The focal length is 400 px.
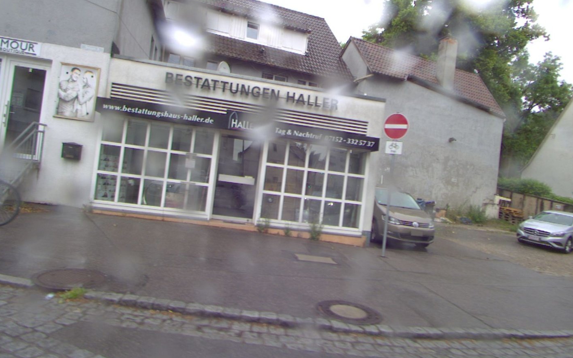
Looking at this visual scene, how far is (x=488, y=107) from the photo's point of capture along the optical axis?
75.5 feet

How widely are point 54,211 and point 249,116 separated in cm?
493

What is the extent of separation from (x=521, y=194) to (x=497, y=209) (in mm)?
2144

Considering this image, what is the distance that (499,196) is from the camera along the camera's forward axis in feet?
77.7

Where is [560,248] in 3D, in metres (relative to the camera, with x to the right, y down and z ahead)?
(10.18, 2.48, 14.75)

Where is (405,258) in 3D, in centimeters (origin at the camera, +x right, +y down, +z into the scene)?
(284, 184, 958)

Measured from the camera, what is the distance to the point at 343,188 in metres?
10.3

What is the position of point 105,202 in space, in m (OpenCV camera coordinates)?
(-4.20, 0.52, 9.40)

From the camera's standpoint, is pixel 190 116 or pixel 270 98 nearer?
pixel 190 116

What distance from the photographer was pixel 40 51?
31.2 feet

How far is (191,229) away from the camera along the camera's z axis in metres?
9.09

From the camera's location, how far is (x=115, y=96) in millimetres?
9908

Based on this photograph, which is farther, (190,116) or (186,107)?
(186,107)

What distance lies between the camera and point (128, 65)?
9.88 meters

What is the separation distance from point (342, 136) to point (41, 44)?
745cm

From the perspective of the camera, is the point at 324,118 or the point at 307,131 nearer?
the point at 307,131

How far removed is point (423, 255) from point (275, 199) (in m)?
4.22

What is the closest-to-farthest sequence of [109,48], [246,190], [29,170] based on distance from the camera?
[29,170] → [109,48] → [246,190]

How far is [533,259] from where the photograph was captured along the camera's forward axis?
13.1 metres

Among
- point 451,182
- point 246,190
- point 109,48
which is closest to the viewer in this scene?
point 109,48

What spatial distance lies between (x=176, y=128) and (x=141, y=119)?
1.04 metres

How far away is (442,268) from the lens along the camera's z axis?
9052 mm

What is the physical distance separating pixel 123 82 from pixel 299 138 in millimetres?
4499
